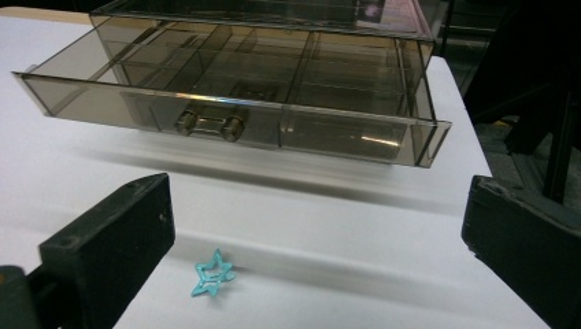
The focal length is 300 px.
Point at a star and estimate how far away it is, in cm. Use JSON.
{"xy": [210, 274], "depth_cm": 18.1}
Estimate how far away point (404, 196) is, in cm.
22.7
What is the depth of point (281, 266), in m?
0.187
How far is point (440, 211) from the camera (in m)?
0.216
